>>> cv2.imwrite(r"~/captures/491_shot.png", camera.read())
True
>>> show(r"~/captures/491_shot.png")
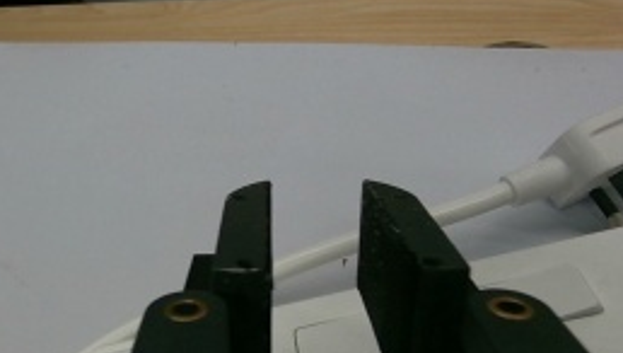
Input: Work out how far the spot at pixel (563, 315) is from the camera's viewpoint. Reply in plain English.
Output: Maybe 0.127 m.
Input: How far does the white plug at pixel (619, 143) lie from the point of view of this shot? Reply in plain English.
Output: Looks like 0.154 m.
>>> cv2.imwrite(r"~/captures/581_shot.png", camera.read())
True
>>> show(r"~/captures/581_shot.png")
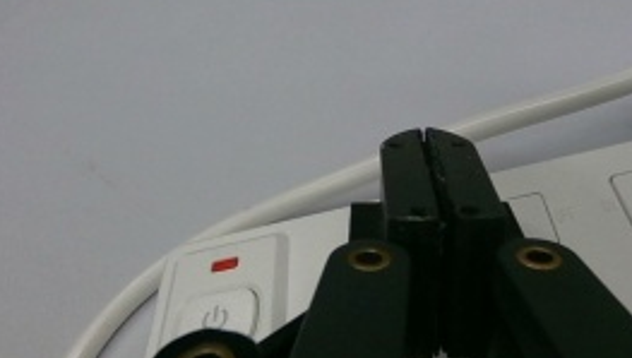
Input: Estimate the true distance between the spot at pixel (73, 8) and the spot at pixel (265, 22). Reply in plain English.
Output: About 0.155 m apart.
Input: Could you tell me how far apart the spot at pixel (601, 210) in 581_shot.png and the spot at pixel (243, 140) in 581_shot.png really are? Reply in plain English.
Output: My estimate is 0.127 m.
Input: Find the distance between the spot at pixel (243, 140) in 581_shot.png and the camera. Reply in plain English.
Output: The camera is 0.194 m from the spot at pixel (243, 140) in 581_shot.png.
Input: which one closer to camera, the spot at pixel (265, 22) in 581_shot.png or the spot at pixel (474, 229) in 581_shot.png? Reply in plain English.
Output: The spot at pixel (474, 229) in 581_shot.png sits closer.
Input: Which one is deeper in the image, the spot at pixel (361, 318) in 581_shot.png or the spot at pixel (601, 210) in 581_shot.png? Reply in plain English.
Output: The spot at pixel (601, 210) in 581_shot.png is further.
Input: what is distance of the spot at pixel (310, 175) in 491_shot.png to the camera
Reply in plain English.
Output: 0.217 m from the camera.
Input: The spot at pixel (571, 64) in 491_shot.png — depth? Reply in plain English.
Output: Looks like 0.234 m.
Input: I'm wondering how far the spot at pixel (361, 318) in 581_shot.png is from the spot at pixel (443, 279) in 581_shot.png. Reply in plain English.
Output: It comes to 0.021 m.
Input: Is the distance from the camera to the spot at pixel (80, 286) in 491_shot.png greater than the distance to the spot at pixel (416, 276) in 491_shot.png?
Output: Yes.
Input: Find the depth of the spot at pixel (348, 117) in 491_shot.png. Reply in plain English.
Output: Close to 0.239 m.
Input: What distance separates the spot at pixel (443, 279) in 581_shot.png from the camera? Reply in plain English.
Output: The camera is 0.076 m from the spot at pixel (443, 279) in 581_shot.png.
